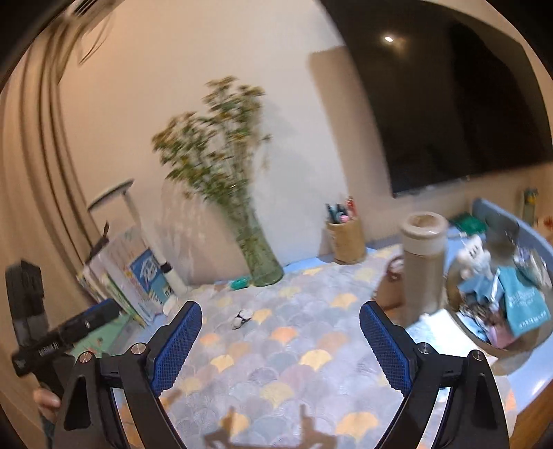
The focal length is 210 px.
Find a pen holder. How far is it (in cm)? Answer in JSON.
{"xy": [346, 236], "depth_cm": 50.9}
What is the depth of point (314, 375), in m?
0.31
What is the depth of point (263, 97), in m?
0.45
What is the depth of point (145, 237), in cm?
60.9
